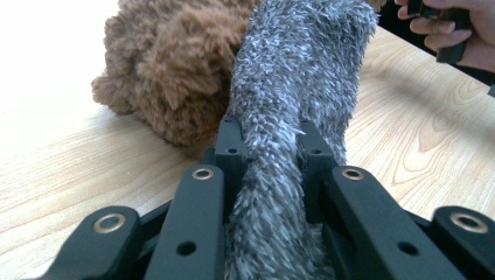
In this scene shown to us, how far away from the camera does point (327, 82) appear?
0.107 meters

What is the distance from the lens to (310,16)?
0.343ft

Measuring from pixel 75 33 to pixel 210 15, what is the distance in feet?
0.747

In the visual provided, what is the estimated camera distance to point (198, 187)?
0.226 ft

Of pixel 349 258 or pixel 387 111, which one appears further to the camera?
pixel 387 111

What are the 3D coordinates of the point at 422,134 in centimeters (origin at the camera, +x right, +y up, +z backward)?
(19.8, 0.6, -28.6)

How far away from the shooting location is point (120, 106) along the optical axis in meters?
0.193

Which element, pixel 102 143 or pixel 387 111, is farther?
pixel 387 111

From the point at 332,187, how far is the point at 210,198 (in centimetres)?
3.5

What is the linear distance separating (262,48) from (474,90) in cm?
46.0

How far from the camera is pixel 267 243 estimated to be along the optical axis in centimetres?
6.9

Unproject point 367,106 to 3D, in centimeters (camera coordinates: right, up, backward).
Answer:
(14.2, 4.0, -30.0)

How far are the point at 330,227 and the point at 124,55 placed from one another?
16.0 cm

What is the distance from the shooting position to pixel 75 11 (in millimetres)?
305

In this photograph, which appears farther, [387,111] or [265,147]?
[387,111]

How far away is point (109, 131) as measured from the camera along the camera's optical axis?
20.0 cm

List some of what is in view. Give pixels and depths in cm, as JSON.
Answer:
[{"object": "grey shaggy cloth", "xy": [292, 117], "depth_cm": 9.1}]

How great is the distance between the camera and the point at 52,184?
163 mm
